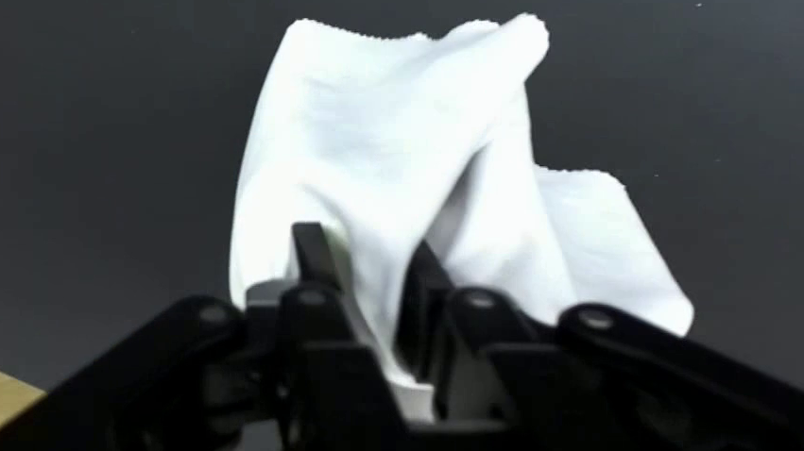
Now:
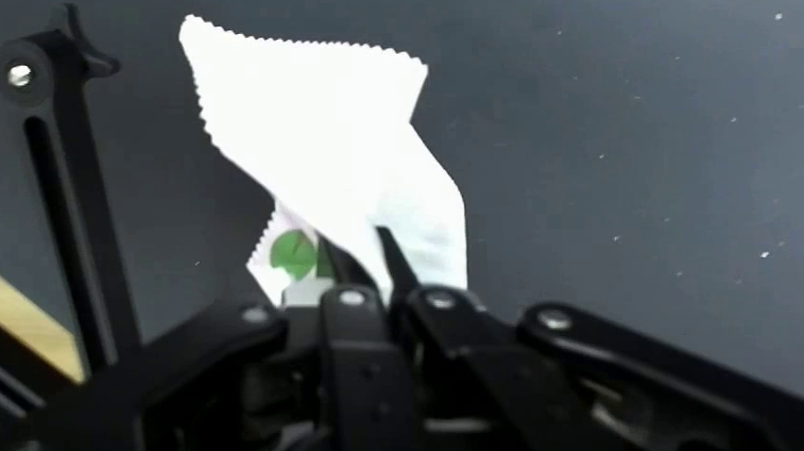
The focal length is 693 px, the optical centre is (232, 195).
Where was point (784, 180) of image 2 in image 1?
out of view
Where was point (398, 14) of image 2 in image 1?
[627, 54]
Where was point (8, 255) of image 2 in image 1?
hidden
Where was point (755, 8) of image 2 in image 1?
out of view
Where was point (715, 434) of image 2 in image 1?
on the gripper
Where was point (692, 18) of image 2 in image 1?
out of view
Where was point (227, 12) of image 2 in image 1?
hidden
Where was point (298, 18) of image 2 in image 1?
hidden
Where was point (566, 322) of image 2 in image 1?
on the gripper
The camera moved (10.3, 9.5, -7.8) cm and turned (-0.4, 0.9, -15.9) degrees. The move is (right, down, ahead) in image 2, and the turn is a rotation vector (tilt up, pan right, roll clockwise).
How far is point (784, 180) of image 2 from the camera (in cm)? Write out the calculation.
Same point in image 1: out of view, so can't triangulate
Depth by eye ≈ 41.0 cm
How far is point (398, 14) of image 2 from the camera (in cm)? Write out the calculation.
Same point in image 1: (627, 54)
Lens distortion: small
With the camera's turn undone = (627, 54) rotated by (0.4, -0.9, 15.9) degrees = (637, 162)
Disparity in x = 637 - 398 = 239 px
Pixels from centre = 637 - 232 = 405 px
Depth = (focal length · move right - pixels from centre · move ahead) / disparity = (693 · 10.3 - 405 · (-7.8)) / 239 = (7137.9 - (-3159)) / 239 = 10296.9 / 239 = 43.1 cm
